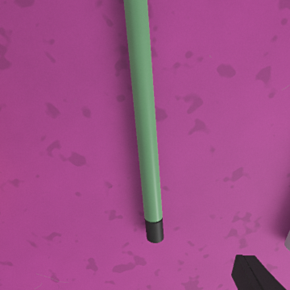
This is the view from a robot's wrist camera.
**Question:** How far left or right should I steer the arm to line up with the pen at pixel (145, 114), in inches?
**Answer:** right 0.8 inches

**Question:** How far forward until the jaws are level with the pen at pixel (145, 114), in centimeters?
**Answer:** approx. 4.7 centimeters

